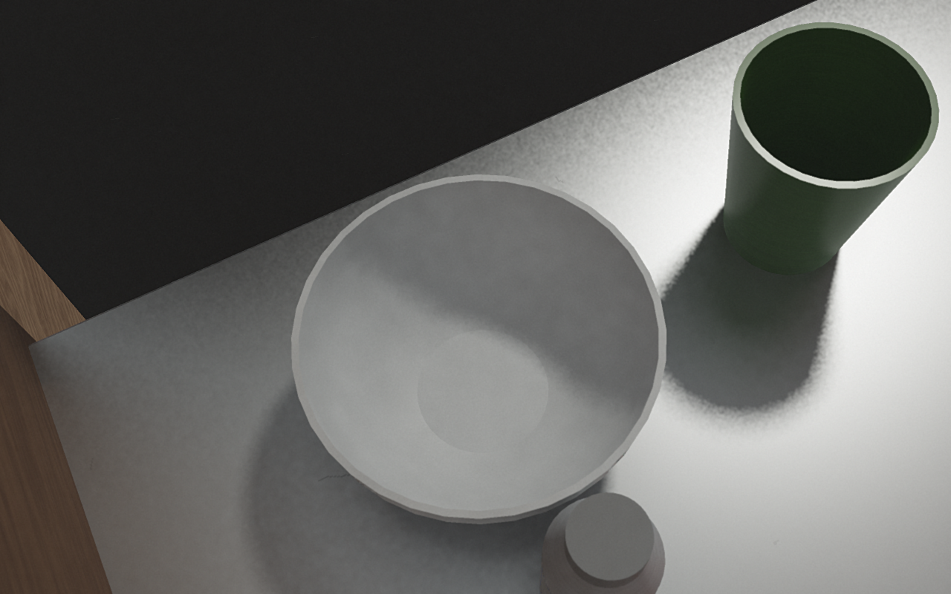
Q: Point x=646, y=307 is how far from the camera in centimeters?
A: 45.4 centimeters
Q: How far from the camera would you say the bowl at x=478, y=348 is in centimeters?
A: 50.5 centimeters
Q: Please give distance of the cup at x=820, y=131 from point x=910, y=314. Give it in centimeters.
A: 9.5 centimeters
Q: Is the bottle at x=602, y=549 at less than 20 centimeters from the camera? (yes/no)
A: No
Q: how far apart the bottle at x=602, y=549 and the bowl at x=478, y=348
Give it in centimeters.
A: 15.6 centimeters
